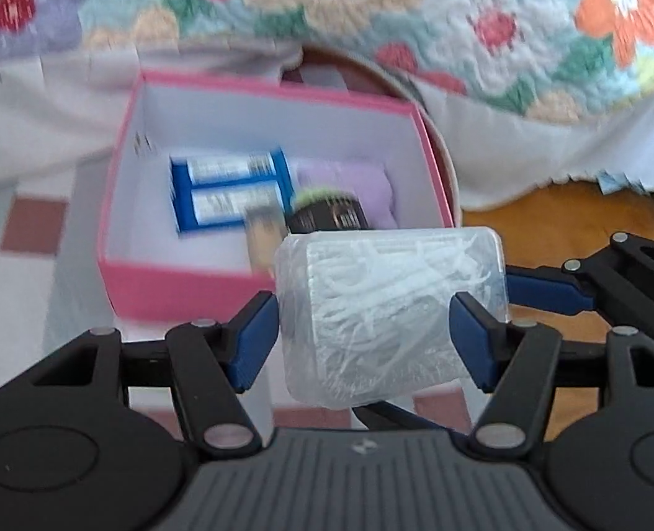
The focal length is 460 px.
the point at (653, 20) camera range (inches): 14.0
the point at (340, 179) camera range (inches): 18.8
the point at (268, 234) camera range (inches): 16.8
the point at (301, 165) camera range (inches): 19.9
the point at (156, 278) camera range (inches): 12.2
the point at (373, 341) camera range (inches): 5.9
